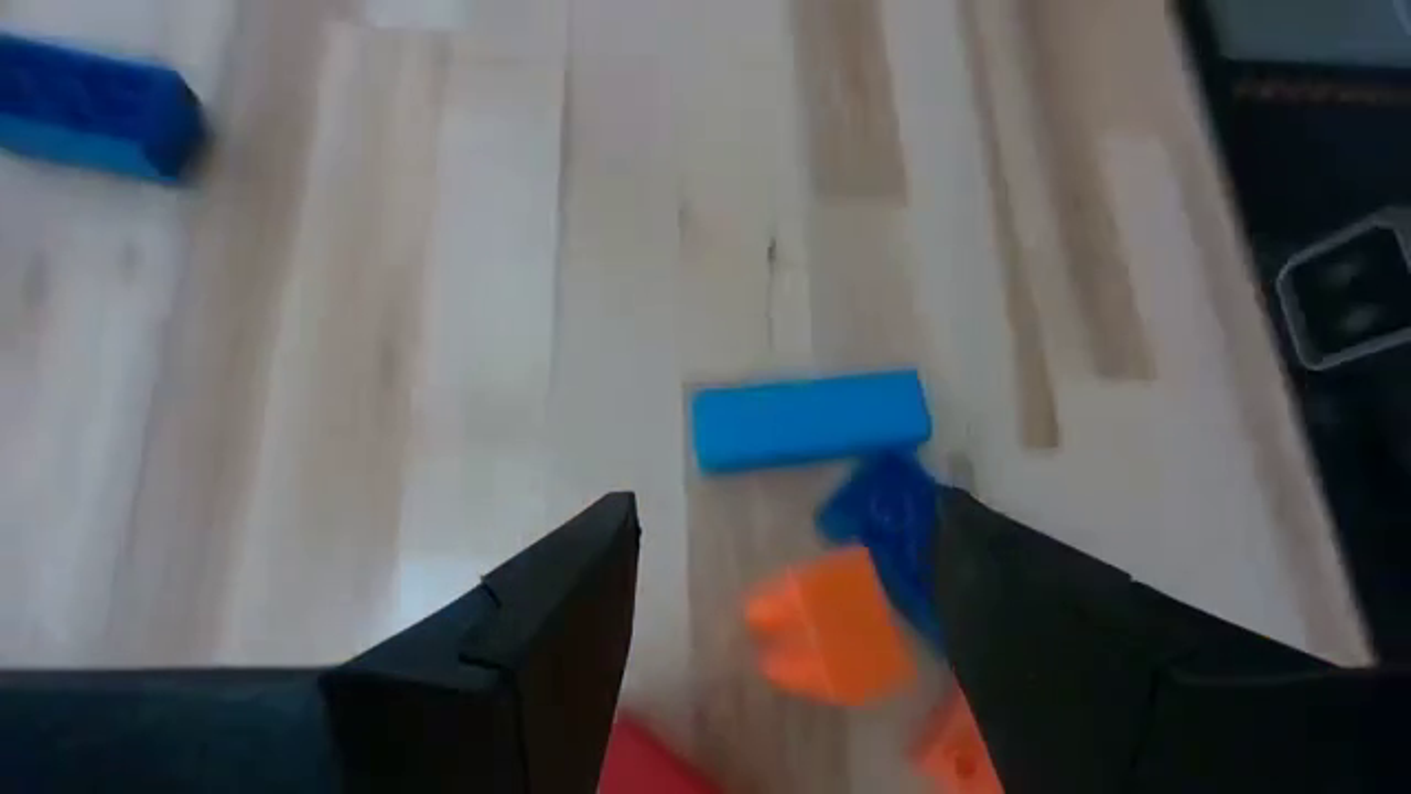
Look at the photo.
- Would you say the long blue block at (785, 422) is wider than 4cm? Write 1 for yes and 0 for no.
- 0
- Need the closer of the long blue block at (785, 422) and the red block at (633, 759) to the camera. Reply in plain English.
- The nearer to the camera, of the long blue block at (785, 422) and the red block at (633, 759), is the red block.
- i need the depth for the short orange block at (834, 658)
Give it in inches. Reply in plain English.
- The estimated depth of the short orange block at (834, 658) from the camera is 6.2in.
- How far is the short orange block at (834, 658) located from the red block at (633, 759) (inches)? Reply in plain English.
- Between the short orange block at (834, 658) and the red block at (633, 759), the distance is 2.3in.
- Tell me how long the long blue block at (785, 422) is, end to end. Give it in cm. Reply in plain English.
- The actual length of the long blue block at (785, 422) is close to 7.7cm.
